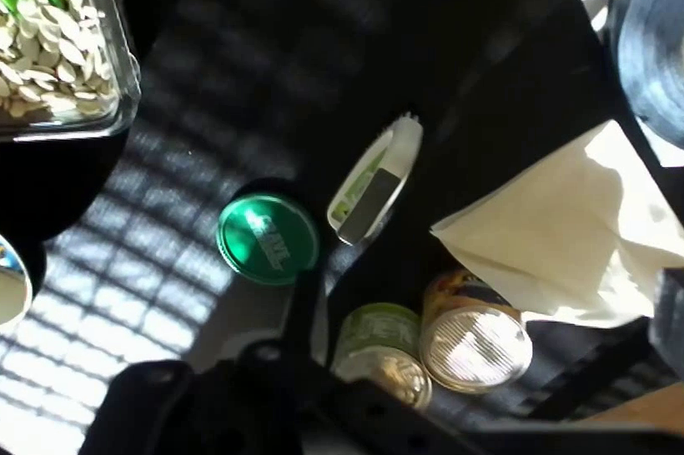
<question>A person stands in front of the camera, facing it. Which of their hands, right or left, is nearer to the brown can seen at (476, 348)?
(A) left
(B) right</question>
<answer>A</answer>
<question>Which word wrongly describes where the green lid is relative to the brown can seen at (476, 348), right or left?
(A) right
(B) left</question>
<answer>A</answer>
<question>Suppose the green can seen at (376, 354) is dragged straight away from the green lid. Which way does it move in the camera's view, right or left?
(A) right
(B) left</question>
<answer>A</answer>
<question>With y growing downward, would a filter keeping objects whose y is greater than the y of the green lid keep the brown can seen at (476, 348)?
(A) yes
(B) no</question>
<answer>A</answer>
